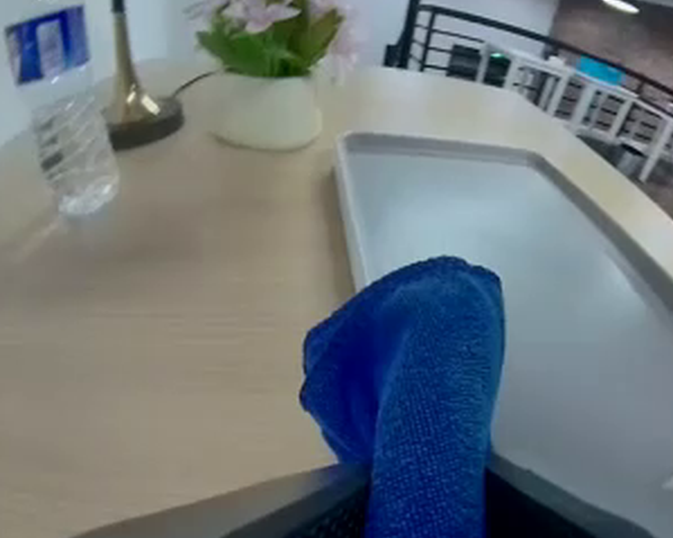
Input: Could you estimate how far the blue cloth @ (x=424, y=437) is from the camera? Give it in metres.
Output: 0.08 metres
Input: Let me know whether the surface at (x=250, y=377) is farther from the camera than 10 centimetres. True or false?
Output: true
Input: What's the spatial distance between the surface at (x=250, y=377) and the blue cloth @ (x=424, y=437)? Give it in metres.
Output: 0.12 metres
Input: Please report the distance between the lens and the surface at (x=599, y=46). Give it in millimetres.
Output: 4074 millimetres
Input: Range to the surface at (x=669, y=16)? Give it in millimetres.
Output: 2835 millimetres
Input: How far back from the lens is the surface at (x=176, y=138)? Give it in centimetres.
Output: 40 centimetres
